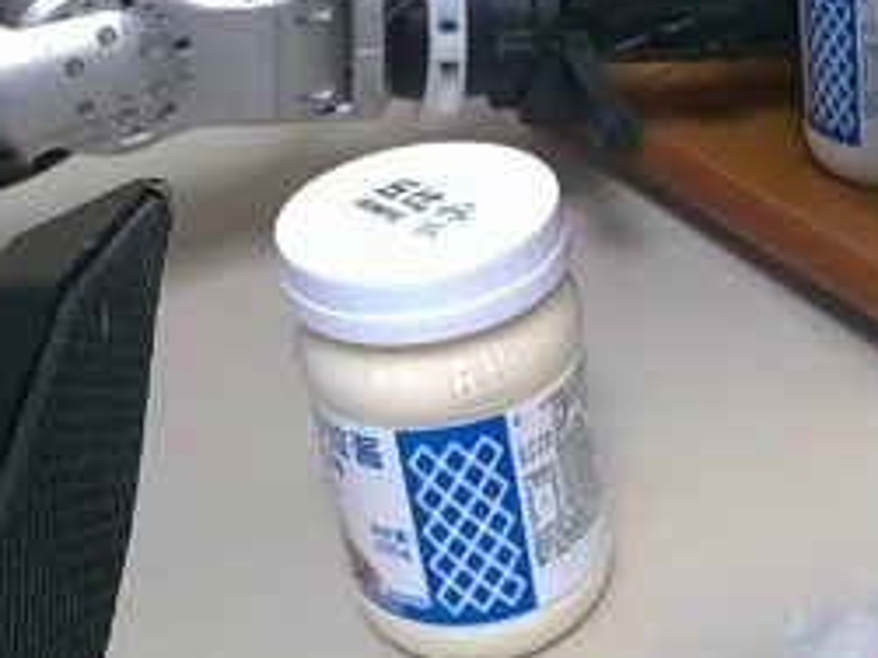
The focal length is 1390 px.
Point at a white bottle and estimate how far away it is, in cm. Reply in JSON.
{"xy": [425, 253], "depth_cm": 25.7}
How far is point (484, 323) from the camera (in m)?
0.255
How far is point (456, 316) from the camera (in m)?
0.254
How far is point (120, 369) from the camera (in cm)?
9.6
